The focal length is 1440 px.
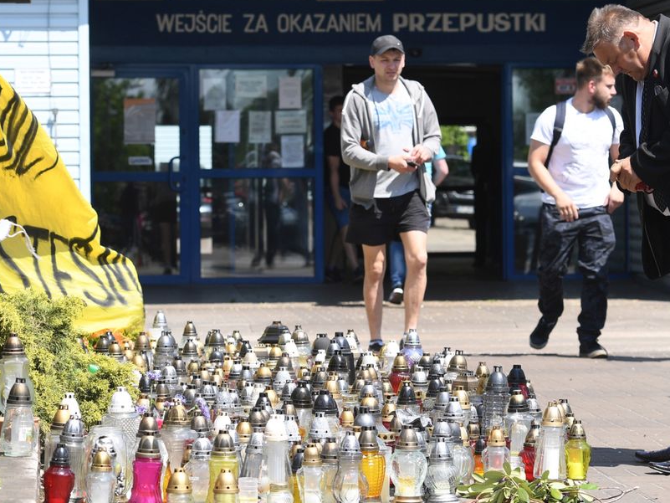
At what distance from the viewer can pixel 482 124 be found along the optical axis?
20.3m

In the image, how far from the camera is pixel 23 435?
570cm

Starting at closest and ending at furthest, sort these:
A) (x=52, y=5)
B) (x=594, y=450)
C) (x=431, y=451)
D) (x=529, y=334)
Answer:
(x=431, y=451), (x=594, y=450), (x=529, y=334), (x=52, y=5)

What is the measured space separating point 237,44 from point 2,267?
8040 millimetres

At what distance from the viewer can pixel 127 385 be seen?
273 inches

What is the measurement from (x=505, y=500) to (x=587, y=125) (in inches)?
196

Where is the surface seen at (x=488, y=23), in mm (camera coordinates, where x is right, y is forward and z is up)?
(1765, 16626, 2633)

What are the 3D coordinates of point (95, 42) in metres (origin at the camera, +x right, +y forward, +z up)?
(-2.67, 16.07, 2.33)

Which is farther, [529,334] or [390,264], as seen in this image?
[390,264]

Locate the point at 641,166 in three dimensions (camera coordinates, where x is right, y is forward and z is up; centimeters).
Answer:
(138, 647, 38)

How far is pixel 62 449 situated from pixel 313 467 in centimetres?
96

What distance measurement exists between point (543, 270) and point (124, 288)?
298cm

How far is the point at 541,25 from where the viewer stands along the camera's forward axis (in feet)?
54.7

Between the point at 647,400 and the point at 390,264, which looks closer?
the point at 647,400

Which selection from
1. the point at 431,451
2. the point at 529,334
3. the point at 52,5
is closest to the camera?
the point at 431,451

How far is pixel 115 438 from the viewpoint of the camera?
5.88 metres

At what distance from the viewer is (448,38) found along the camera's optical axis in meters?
16.6

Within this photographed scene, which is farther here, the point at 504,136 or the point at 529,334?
the point at 504,136

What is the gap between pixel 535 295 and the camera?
15.5 meters

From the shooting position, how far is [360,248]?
688 inches

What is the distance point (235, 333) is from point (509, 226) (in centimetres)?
817

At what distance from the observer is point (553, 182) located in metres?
10.2

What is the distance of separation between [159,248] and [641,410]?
29.7 ft
